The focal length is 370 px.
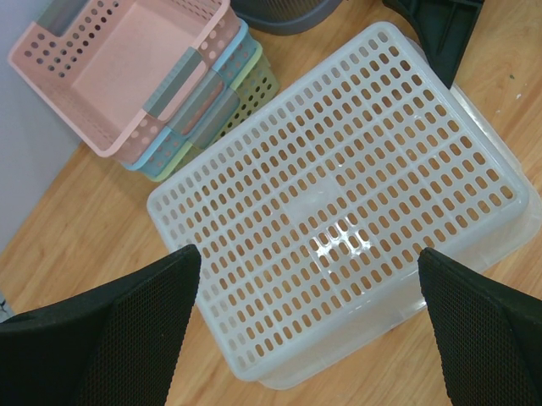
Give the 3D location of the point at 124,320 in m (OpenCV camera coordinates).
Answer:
(-0.036, 0.029, 0.093)

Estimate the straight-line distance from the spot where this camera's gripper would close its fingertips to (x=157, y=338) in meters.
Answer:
0.064

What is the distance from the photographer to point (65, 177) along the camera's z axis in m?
0.653

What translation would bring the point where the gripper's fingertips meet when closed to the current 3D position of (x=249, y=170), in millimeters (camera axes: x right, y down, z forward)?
(-33, -48, 169)

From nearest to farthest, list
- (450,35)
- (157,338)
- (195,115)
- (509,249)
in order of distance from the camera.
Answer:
(157,338) → (509,249) → (450,35) → (195,115)

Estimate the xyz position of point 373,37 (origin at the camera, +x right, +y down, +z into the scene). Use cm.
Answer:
(8.7, -13.9, 30.0)

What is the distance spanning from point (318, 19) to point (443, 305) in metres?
0.492

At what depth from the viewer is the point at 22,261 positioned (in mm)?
638

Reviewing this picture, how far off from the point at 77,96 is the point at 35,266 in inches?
10.97

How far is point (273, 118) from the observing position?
1.052ft

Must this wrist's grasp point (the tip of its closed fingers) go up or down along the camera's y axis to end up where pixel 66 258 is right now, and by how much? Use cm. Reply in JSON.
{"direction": "down", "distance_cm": 6.6}

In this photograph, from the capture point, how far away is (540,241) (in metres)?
0.322

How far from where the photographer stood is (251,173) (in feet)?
1.035

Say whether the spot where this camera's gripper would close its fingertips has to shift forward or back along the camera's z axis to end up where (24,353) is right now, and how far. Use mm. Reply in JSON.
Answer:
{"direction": "back", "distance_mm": 86}

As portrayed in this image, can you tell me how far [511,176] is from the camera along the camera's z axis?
0.831 ft

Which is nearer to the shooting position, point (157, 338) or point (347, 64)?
point (157, 338)

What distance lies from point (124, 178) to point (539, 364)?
599 mm

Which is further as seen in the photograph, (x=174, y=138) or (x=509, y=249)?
(x=174, y=138)

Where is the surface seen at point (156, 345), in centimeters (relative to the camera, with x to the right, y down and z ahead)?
(-3.3, 4.2, 11.0)

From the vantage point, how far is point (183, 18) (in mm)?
518

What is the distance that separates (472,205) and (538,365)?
21.8 cm

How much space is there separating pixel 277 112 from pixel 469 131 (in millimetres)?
156

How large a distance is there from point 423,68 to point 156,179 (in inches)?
12.35

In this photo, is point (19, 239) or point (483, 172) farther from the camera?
point (19, 239)

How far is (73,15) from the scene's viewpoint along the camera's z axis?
547 millimetres

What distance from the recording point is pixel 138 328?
100mm

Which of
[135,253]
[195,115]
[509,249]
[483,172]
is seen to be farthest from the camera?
[135,253]
